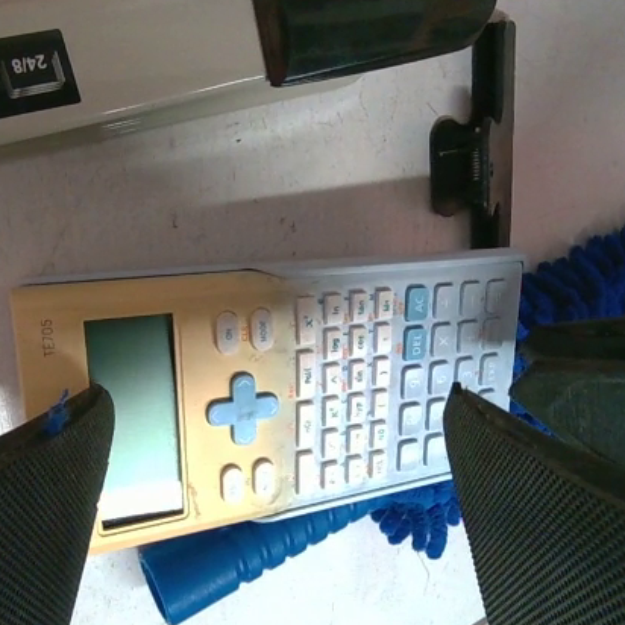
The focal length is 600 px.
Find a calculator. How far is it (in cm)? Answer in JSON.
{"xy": [278, 390], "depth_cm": 17.6}
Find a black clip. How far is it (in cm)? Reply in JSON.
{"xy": [471, 155], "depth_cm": 22.5}
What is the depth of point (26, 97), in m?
0.110
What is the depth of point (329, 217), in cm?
20.6
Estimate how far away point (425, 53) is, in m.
0.139
